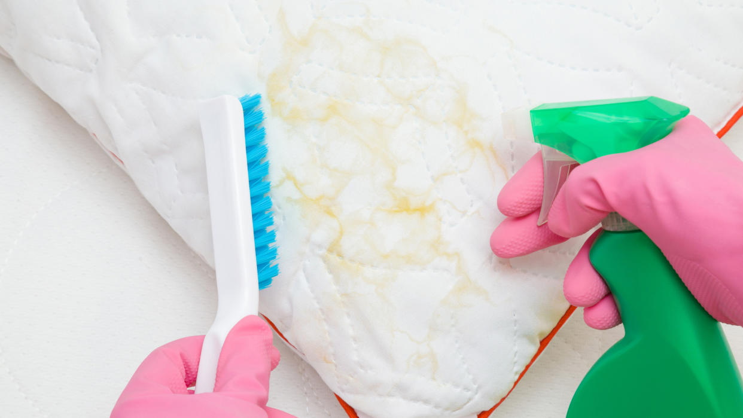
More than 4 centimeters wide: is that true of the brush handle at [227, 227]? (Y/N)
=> N.
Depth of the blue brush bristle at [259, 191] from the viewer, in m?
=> 0.426
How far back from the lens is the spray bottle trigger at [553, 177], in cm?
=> 39.2
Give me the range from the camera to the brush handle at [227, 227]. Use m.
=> 0.420
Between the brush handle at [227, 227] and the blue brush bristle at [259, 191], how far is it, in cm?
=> 2.8
